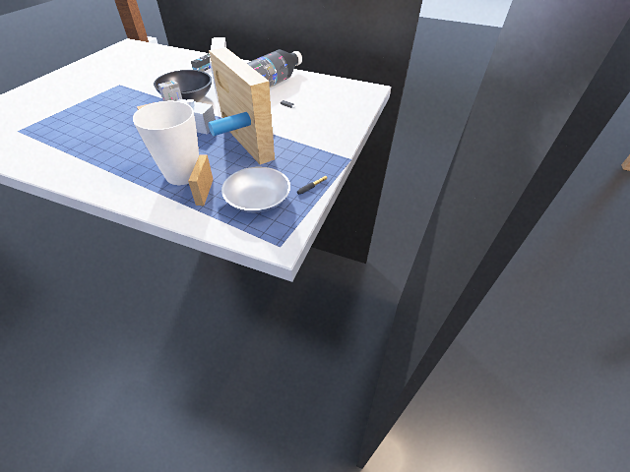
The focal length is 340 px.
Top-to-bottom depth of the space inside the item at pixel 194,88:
3.5cm
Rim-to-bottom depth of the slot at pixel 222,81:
0.5cm
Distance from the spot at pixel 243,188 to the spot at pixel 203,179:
6.3cm
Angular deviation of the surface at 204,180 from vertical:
0 degrees
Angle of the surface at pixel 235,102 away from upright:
0 degrees
